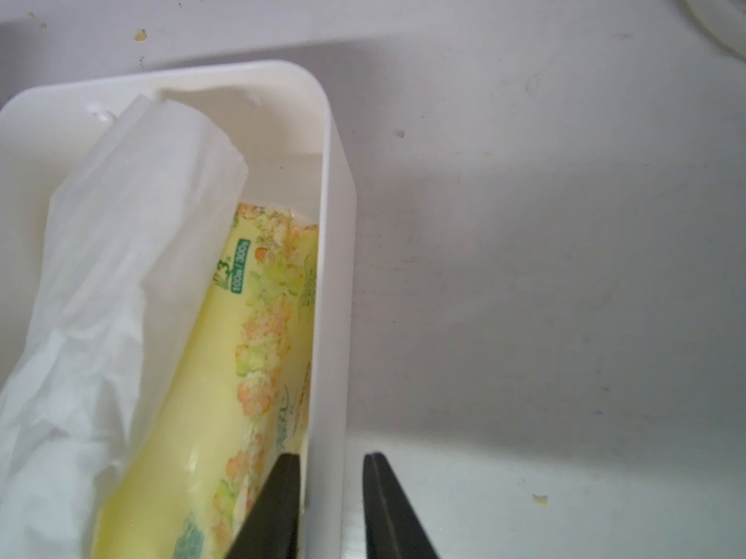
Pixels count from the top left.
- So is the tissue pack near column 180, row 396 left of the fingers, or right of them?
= left
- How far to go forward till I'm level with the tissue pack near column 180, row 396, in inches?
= 0.4
